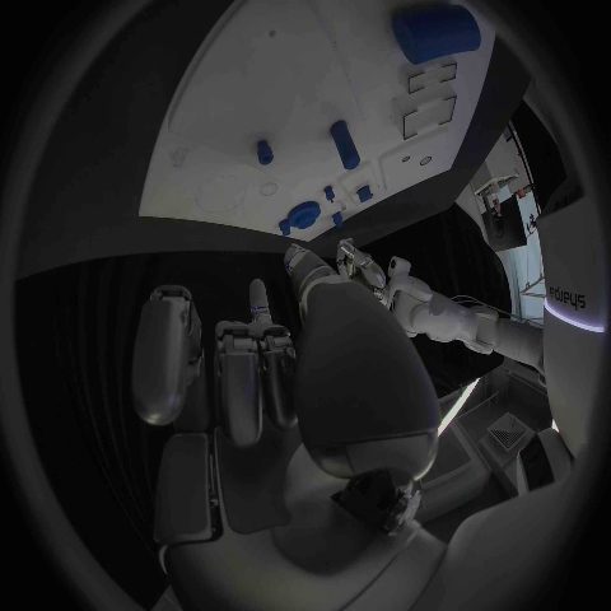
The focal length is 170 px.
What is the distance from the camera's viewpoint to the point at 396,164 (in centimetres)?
21.2

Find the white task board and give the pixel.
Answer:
(320, 78)

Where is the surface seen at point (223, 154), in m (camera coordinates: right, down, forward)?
(-0.075, -0.116, 0.130)

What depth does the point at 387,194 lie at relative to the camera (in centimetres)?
31.2

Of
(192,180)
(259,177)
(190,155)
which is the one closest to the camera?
(190,155)

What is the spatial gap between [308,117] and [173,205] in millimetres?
168

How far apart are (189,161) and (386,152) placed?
0.247 meters

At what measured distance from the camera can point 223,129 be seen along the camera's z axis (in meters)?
0.095

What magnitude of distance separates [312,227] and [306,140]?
0.257 m

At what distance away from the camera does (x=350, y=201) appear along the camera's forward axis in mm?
316

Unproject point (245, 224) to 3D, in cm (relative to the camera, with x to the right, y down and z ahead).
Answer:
(-9.6, -10.9, 26.9)

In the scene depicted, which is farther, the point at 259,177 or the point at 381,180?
the point at 381,180

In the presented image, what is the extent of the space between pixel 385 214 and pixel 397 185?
0.171m

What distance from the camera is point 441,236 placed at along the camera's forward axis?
1.000 metres

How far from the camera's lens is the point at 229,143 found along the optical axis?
0.109 meters

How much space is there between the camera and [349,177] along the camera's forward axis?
0.740 feet

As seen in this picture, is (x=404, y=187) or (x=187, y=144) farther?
(x=404, y=187)

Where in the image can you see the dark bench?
(101, 234)

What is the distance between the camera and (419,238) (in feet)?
3.437
